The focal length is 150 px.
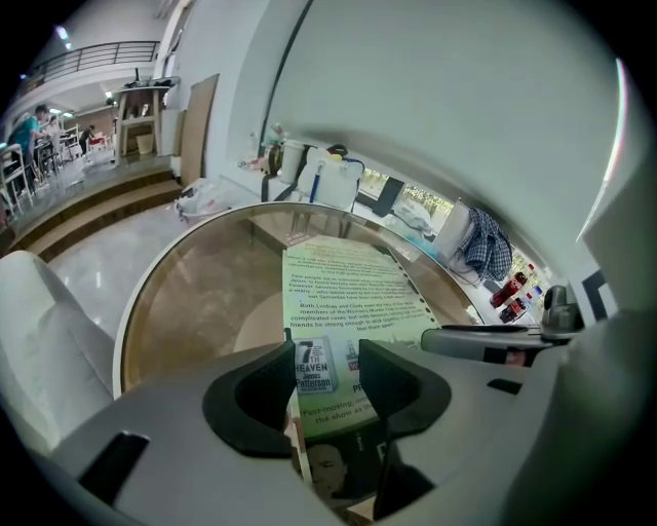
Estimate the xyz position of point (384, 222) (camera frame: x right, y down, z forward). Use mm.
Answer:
(231, -166, 593)

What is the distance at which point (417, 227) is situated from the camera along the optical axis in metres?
0.542

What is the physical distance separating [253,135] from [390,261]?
1151 millimetres

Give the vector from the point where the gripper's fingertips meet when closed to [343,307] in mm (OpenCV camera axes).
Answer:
(5, -17, 14)

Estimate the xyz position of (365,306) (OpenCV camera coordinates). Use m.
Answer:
(0.033, 0.037, 0.129)

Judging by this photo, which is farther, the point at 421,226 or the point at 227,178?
the point at 227,178

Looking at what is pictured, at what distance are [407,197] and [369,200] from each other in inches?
8.14

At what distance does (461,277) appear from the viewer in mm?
494

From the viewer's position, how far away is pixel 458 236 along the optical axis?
17.66 inches

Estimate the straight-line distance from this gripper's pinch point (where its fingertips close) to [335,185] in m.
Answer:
0.547

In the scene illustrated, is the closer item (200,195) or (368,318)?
(368,318)

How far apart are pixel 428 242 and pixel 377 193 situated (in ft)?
1.200

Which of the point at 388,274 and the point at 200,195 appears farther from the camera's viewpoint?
the point at 200,195

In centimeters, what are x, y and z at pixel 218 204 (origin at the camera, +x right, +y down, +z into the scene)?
(-48.9, -26.5, 59.1)

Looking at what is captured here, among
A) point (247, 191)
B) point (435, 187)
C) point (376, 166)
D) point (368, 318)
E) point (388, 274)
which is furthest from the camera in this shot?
point (247, 191)

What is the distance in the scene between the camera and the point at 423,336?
0.395 ft

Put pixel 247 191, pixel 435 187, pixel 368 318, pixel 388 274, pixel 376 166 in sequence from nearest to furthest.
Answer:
pixel 368 318 < pixel 388 274 < pixel 435 187 < pixel 376 166 < pixel 247 191

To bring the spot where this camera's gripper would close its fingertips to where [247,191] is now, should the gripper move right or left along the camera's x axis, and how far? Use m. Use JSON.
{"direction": "left", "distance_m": 0.443}

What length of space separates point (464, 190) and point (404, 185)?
0.810ft

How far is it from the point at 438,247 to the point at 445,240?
34 mm

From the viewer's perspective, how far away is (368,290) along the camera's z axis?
0.139m

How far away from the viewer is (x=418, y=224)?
1.755 ft

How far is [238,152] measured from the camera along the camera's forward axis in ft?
2.551

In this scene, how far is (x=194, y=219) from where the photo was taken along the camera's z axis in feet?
1.749

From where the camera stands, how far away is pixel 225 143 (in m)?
0.696

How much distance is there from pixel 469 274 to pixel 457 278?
0.054 m
